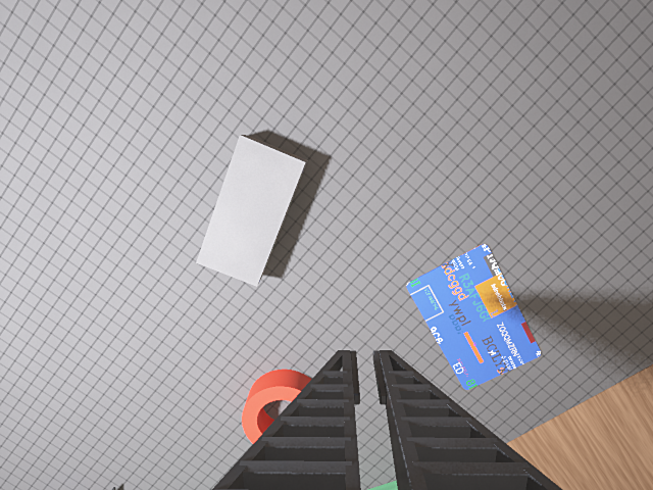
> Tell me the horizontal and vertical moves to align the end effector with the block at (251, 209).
Left by 5.7 centimeters, then up by 4.2 centimeters
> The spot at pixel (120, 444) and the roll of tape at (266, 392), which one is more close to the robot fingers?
The roll of tape at (266, 392)
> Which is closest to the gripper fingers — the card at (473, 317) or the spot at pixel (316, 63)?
The card at (473, 317)
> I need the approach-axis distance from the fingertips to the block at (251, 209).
7.5 centimeters
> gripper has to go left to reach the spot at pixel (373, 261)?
No
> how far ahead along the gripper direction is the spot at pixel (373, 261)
9.4 centimeters
